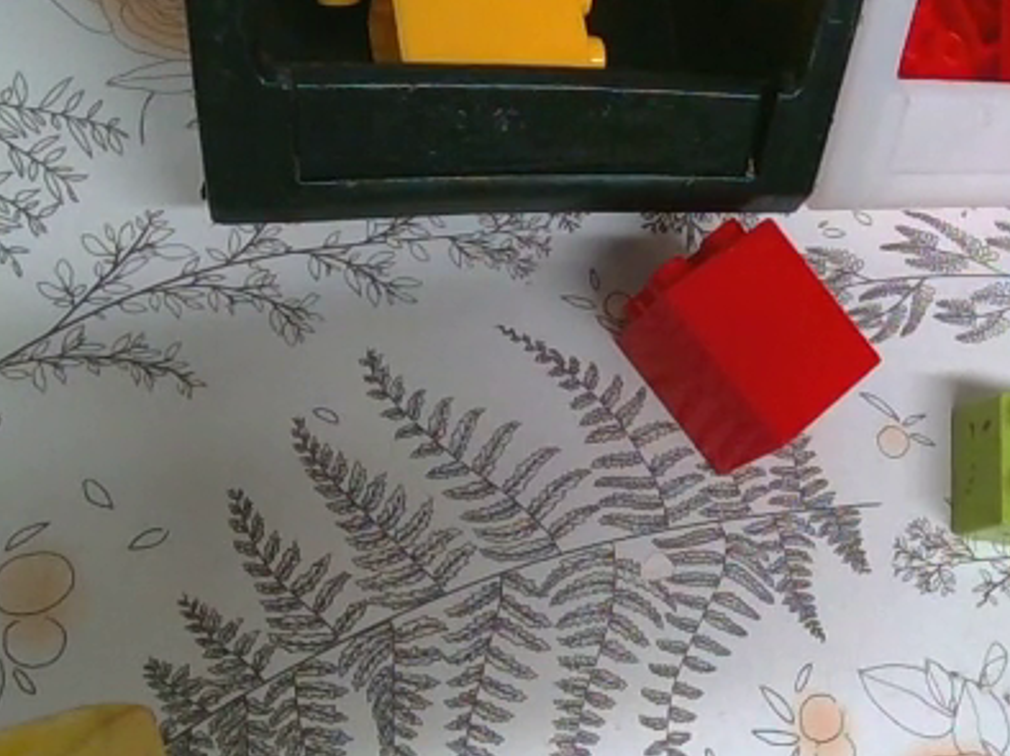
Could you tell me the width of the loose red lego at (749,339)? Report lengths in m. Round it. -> 0.04 m
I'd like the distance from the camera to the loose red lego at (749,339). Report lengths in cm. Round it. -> 20 cm
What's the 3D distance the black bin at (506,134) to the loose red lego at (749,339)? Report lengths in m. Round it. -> 0.06 m
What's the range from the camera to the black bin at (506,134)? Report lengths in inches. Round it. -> 7 in
